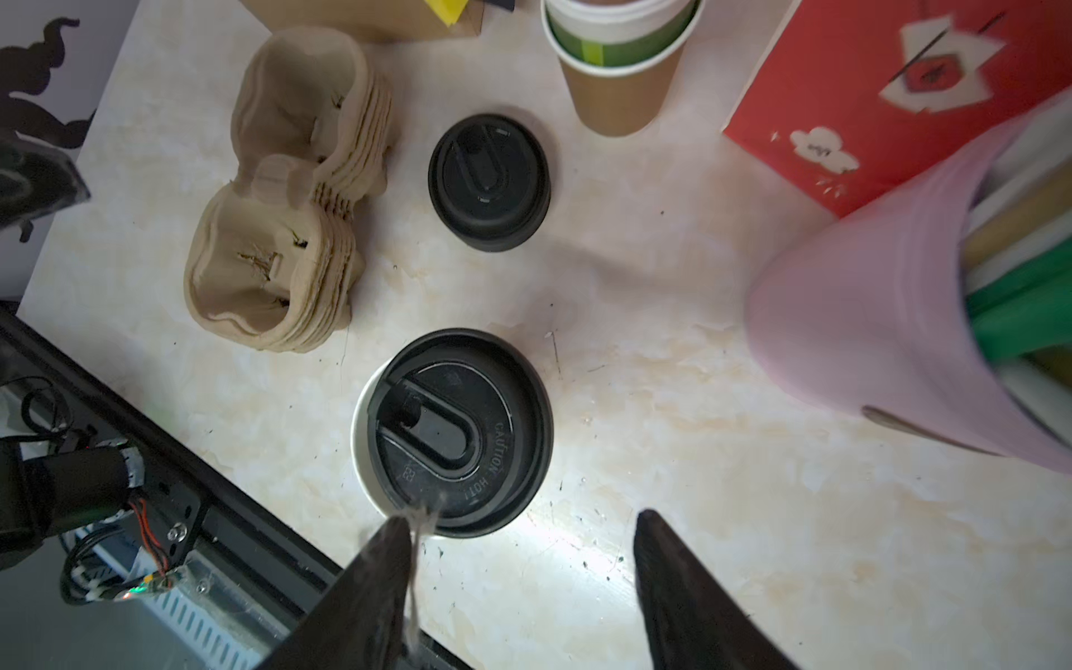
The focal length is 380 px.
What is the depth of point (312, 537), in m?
0.319
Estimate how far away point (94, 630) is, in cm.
36.1
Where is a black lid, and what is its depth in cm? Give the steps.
Position in the image: (489, 180)
Edge pixels: (441, 139), (540, 223)
Span in the image = √((540 − 441)² + (223 − 139)²) = 130 px
Actual span ≈ 8.8 cm
Depth = focal length × actual span ÷ span in the image = 380 × 8.8 ÷ 130 = 25.7 cm
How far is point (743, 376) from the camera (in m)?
0.252
